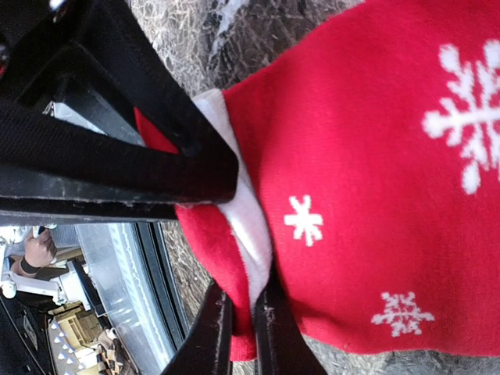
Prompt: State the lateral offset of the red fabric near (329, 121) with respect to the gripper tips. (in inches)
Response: right 0.7in

